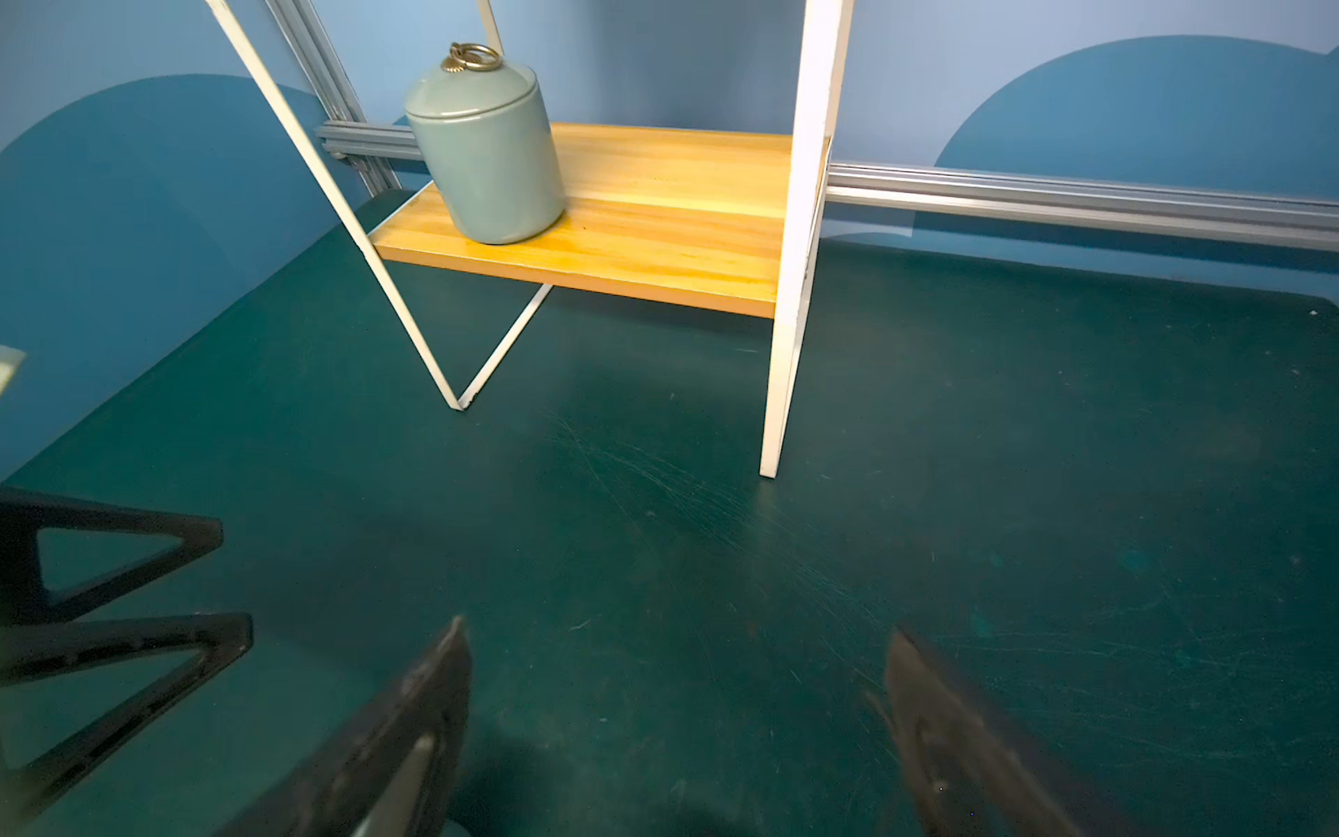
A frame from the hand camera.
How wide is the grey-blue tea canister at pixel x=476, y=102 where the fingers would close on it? Roughly 2.9 in.
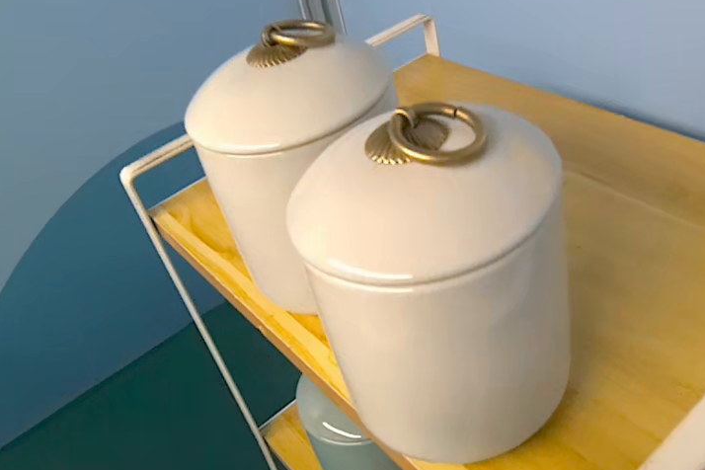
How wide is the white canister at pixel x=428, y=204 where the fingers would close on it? Roughly 2.6 in.
